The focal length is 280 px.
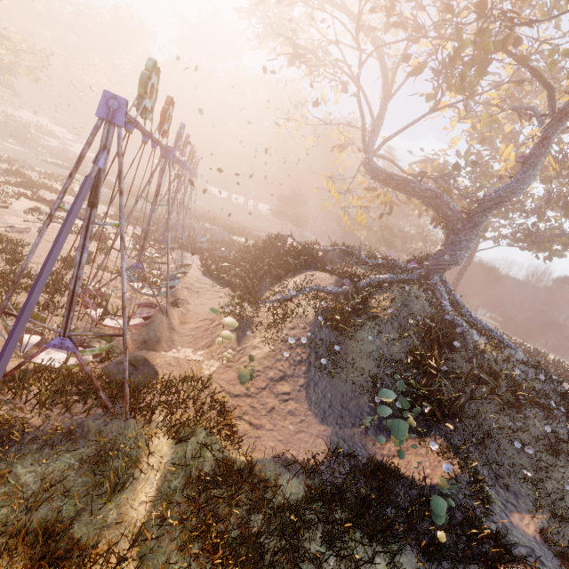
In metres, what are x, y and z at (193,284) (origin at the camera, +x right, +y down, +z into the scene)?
(-5.48, -0.03, 17.09)

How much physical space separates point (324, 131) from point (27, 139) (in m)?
49.6

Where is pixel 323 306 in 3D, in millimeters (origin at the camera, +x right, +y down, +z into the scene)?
(1791, 1008, 13172)

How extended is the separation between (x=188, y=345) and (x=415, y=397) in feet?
29.4

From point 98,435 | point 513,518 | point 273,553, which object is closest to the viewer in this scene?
point 273,553

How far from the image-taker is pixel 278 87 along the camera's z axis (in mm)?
70812

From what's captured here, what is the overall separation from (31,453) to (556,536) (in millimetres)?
12532

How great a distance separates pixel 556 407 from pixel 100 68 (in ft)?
276

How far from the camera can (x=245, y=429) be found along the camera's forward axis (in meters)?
8.34

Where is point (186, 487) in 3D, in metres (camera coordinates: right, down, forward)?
(-2.04, 4.23, 5.92)

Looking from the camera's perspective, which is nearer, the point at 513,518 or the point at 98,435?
the point at 98,435

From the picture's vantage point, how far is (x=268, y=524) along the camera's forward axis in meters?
5.53

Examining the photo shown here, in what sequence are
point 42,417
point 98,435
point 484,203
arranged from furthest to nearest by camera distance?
point 484,203
point 98,435
point 42,417

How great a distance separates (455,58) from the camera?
11555 mm

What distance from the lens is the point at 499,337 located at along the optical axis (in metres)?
14.3

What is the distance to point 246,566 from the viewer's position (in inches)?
189

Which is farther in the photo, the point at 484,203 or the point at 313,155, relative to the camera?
the point at 313,155

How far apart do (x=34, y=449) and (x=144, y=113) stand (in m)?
7.06

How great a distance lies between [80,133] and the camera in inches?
2440

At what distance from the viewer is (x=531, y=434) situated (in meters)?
9.55

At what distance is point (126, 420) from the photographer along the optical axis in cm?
630

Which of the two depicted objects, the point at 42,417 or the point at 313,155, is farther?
the point at 313,155

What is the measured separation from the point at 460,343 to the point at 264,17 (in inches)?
1086
